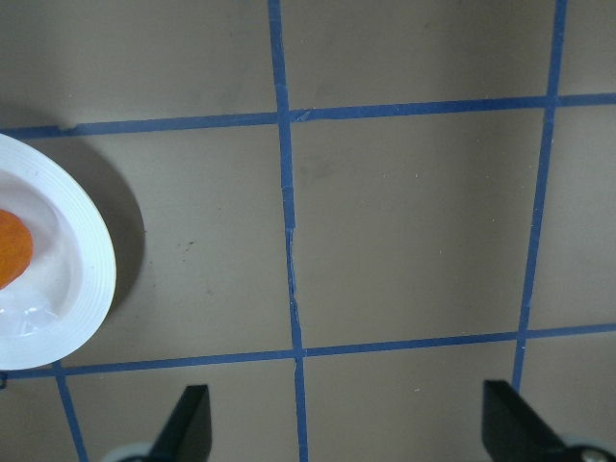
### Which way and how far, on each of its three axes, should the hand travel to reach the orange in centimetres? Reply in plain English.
The move is 26 cm left, 3 cm up and 22 cm forward.

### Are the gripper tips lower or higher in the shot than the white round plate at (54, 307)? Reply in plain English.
In the shot, the gripper tips appear lower than the white round plate at (54, 307).

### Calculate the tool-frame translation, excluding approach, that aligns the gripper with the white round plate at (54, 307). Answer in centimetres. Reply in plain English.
Aligning the claw with the white round plate at (54, 307) in the gripper's frame takes 25 cm left and 4 cm down.

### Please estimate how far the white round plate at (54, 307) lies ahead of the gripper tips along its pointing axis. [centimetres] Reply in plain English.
Roughly 25 cm ahead of the tips.

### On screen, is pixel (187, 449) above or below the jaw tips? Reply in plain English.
In the picture, pixel (187, 449) is below the jaw tips.

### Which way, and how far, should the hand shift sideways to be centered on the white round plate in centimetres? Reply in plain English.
That's 25 cm left.

